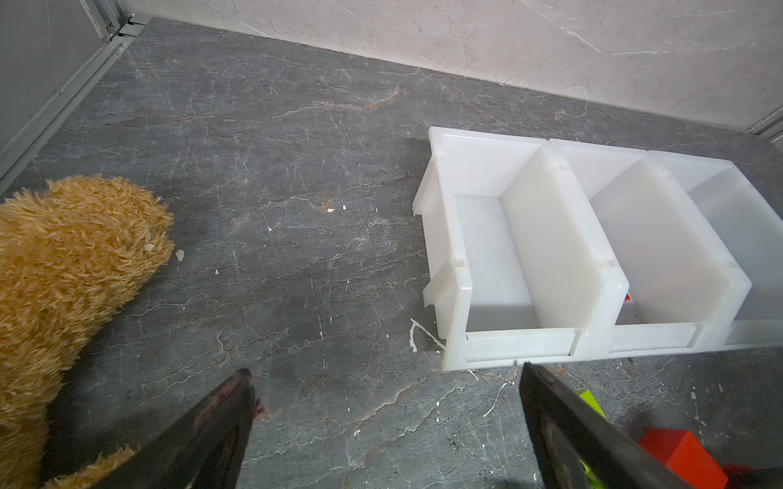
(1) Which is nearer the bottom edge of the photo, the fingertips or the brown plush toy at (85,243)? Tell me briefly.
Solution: The fingertips are closer to the bottom edge than the brown plush toy at (85,243).
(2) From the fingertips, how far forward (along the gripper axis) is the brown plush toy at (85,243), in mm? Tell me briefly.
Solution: Approx. 64 millimetres.
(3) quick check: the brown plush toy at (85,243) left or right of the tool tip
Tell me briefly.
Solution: Left, as far as I can tell.
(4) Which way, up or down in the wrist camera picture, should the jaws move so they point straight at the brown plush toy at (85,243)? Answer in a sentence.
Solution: That's a move up.
